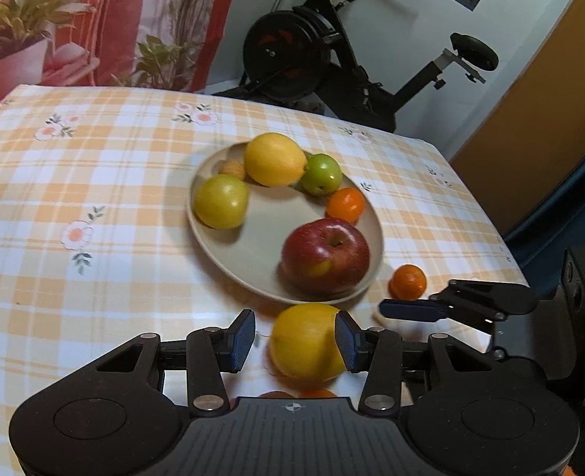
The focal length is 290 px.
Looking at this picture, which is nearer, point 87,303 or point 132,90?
point 87,303

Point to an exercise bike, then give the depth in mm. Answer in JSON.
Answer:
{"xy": [319, 61], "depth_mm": 1113}

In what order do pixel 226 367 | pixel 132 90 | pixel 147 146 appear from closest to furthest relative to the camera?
pixel 226 367
pixel 147 146
pixel 132 90

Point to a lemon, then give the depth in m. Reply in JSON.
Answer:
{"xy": [275, 159], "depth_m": 0.269}

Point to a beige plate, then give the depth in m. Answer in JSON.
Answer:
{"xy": [230, 253], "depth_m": 0.239}

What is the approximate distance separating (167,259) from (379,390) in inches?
7.86

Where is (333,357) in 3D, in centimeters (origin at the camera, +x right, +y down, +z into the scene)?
(2.5, 7.3, 16.8)

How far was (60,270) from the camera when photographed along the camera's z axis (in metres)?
0.17

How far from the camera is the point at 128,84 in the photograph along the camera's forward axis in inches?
23.31

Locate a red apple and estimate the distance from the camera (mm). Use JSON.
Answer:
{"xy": [325, 256], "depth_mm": 202}

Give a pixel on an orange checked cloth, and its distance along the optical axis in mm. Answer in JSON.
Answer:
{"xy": [105, 256], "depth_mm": 197}

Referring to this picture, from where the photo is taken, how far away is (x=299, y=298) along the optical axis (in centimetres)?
23.1

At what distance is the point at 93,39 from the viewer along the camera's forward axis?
391 mm

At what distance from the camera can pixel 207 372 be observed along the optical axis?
0.07 meters

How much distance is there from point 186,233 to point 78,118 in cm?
23.6

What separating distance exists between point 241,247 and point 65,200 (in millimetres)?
177

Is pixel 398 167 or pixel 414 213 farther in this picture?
pixel 398 167

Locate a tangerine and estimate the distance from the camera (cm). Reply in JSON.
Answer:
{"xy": [345, 204], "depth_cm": 29.3}

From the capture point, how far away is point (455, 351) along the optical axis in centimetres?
8.0

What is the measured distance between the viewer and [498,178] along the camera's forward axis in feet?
2.40

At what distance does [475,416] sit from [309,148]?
0.38m

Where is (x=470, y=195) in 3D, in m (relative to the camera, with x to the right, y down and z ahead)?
(0.375, -0.093, 0.529)

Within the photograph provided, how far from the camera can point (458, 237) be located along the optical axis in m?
0.40
